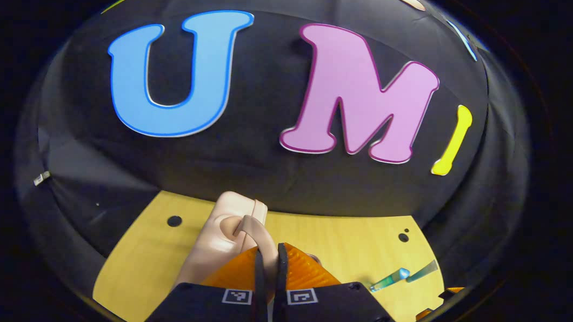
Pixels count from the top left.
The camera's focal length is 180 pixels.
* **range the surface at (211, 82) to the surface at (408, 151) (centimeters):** 49.9
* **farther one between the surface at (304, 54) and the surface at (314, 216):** surface at (314, 216)
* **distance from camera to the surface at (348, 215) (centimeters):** 56.0
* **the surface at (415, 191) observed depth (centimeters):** 48.1
